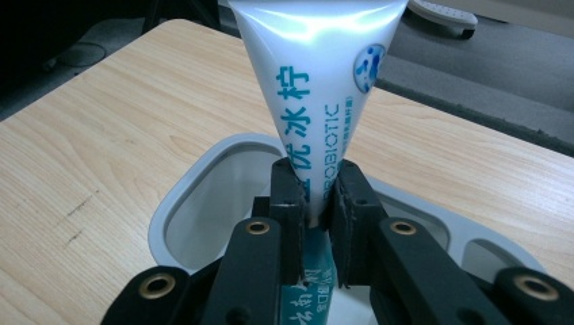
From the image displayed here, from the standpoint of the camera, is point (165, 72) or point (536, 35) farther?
point (536, 35)

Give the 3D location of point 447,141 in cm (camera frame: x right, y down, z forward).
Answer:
(16.6, -2.2, 30.3)

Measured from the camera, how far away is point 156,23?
1.213m

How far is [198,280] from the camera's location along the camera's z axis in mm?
64

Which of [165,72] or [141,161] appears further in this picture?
[165,72]

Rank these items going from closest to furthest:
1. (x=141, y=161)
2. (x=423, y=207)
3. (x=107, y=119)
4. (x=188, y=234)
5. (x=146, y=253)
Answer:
(x=423, y=207) → (x=188, y=234) → (x=146, y=253) → (x=141, y=161) → (x=107, y=119)

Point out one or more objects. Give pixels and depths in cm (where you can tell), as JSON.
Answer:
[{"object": "toothpaste tube", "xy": [318, 75]}, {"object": "grey holder", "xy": [203, 203], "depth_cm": 14.9}]

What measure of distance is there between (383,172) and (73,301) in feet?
0.867

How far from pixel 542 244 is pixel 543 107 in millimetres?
1343

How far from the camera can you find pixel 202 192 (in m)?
0.144

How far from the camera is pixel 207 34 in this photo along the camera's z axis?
40.4 centimetres

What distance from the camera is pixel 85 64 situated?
50.31 inches

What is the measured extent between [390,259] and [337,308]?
0.158 metres

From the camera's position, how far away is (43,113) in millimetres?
306

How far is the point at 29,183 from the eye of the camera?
256 millimetres

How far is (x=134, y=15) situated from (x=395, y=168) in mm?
1487

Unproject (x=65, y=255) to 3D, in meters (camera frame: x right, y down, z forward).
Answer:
(-0.167, 0.070, 0.220)

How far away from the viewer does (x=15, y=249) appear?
0.221 m
